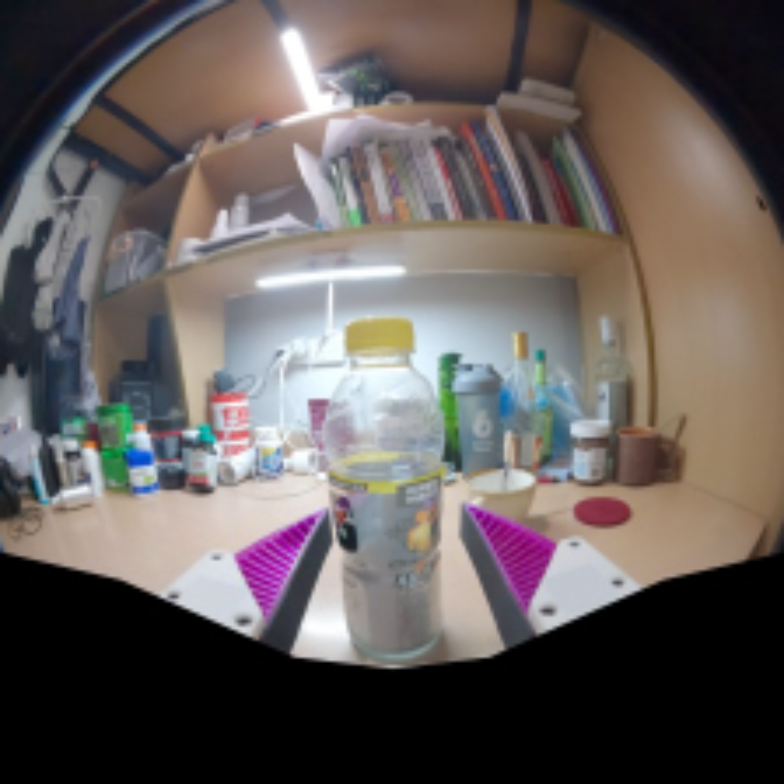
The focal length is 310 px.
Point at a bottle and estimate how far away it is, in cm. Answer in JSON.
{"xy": [383, 491], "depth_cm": 14.5}
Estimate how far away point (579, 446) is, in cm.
46.0
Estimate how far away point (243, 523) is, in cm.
38.3
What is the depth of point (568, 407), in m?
0.58
